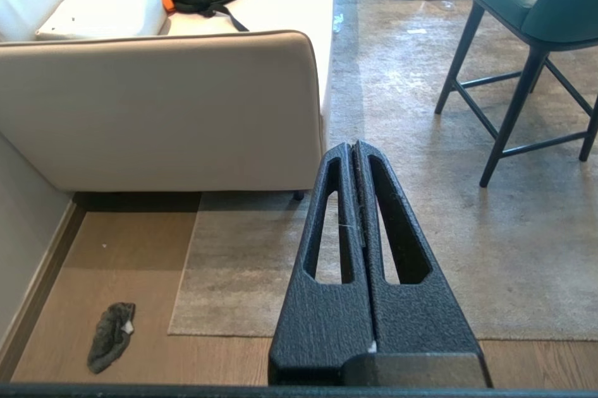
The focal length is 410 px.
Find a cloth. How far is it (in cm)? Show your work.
Pixel: (112, 334)
Edge pixels: (94, 333), (129, 342)
Size in the image = sqrt((129 - 94)^2 + (342 - 333)^2) = 36 px
Physical size ≈ 10.2 cm
Distance = focal length * physical size / size in the image = 410 * 10.2 / 36 = 116.2 cm
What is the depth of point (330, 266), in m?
1.18
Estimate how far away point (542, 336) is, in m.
1.07
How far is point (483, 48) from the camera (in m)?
1.81
